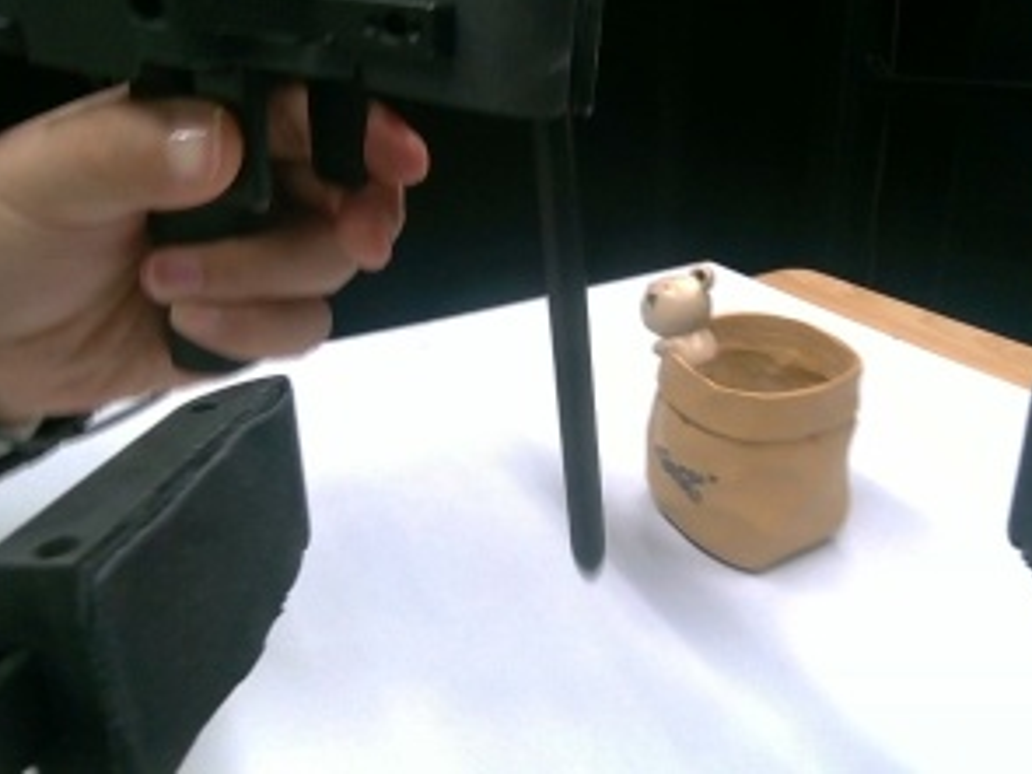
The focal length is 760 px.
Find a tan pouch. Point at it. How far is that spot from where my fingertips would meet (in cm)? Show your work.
Where the fingertips would meet: at (646, 397), depth ≈ 11.2 cm
Tan pouch: at (750, 439), depth ≈ 26.6 cm
Ahead = object depth - fingertip depth = 26.6 - 11.2 = 15.4 cm
Right of the fingertips ≈ 4.8 cm
Down from the fingertips ≈ 2.4 cm
Total distance = √(ahead² + right² + down²) = √(15.4² + 4.8² + 2.4²) = 16.3 cm
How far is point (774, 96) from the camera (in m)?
1.397
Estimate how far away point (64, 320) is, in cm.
20.1
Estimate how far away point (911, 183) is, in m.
1.437
